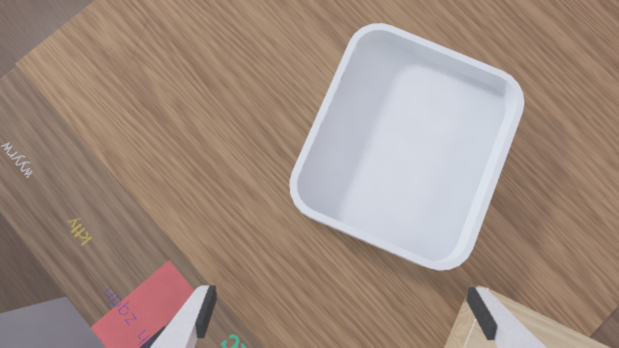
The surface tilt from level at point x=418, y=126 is 0 degrees.
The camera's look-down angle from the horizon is 82 degrees.
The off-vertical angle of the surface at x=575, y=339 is 90 degrees.
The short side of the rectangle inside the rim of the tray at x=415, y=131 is 10.5 cm.
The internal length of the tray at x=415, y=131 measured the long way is 12.0 cm.
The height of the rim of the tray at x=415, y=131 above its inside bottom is 1.5 cm.
